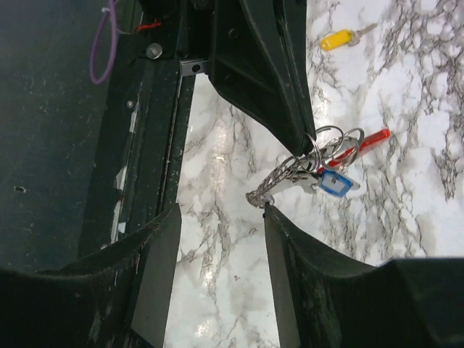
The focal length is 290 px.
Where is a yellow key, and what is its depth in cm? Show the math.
Location: (338, 39)
Edges: (320, 46), (353, 33)
Apparent span = √((353 − 320)² + (46 − 33)²) = 35 px
Real span ≈ 5.2 cm
Depth = focal length × real span / apparent span = 290 × 5.2 / 35 = 43.1 cm
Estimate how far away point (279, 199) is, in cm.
41.1
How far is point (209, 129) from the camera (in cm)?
45.0
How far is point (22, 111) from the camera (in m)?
0.519
